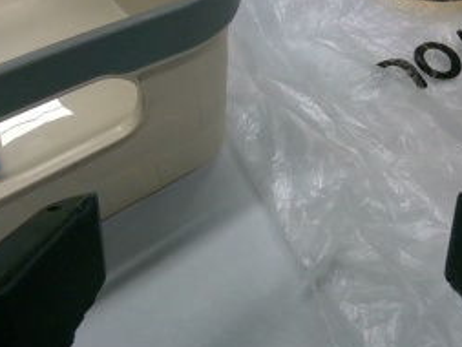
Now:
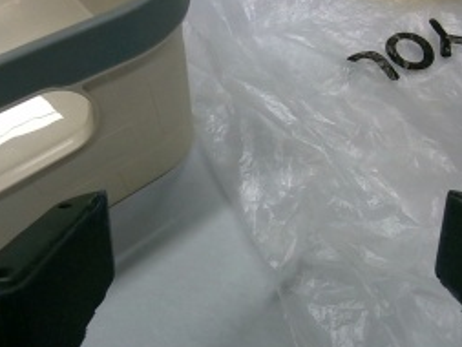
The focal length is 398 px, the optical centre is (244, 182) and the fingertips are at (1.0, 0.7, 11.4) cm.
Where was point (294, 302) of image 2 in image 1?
[327, 300]
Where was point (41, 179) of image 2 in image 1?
[85, 166]
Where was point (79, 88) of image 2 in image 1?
[134, 77]
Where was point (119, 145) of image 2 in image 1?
[160, 136]
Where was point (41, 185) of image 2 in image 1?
[84, 172]
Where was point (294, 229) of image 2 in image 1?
[329, 228]
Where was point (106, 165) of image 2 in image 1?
[146, 156]
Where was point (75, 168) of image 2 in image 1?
[118, 157]
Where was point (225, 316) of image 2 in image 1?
[257, 311]
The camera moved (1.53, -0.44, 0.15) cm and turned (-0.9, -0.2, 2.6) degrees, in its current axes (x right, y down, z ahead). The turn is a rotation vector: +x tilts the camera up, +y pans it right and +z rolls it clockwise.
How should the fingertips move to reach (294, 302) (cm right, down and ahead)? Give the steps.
Same point in image 1: (327, 300)
Lens distortion: small
With the camera's turn undone = (327, 300) rotated by (0.9, 0.2, -2.6) degrees = (333, 289)
Shift in x = 333 − 294 = 39 px
Pixels from centre = 333 − 244 = 89 px
Depth = (focal length × move right − pixels from centre × move ahead) ÷ shift = (398 × 1.53 − 89 × 0.15) ÷ 39 = (608.94 − 13.35) ÷ 39 = 595.59 ÷ 39 = 15.3 cm
Right of the camera = (x − centre x) × depth ÷ focal length = (294 − 244) × 15.3 ÷ 398 = 1.9 cm
Down from the camera = (y − centre y) × depth ÷ focal length = (302 − 182) × 15.3 ÷ 398 = 4.6 cm
Offset = (right, down, depth) − fingertips = (1.9, 4.6, 15.3) − (1.0, 0.7, 11.4) = (0.9, 3.9, 3.9) cm
Between the fingers? no
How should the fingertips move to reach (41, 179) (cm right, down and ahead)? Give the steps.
Same point in image 1: (85, 166)
Lens distortion: small
With the camera's turn undone = (85, 166) rotated by (0.9, 0.2, -2.6) degrees = (86, 167)
Shift in x = 86 − 41 = 45 px
Pixels from centre = 86 − 244 = -158 px
Depth = (focal length × move right − pixels from centre × move ahead) ÷ shift = (398 × 1.53 − (-158) × 0.15) ÷ 45 = (608.94 − (-23.7)) ÷ 45 = 632.64 ÷ 45 = 14.1 cm
Right of the camera = (x − centre x) × depth ÷ focal length = (41 − 244) × 14.1 ÷ 398 = -7.2 cm
Down from the camera = (y − centre y) × depth ÷ focal length = (179 − 182) × 14.1 ÷ 398 = -0.1 cm
Offset = (right, down, depth) − fingertips = (-7.2, -0.1, 14.1) − (1.0, 0.7, 11.4) = (-8.2, -0.8, 2.7) cm
Between the fingers? no
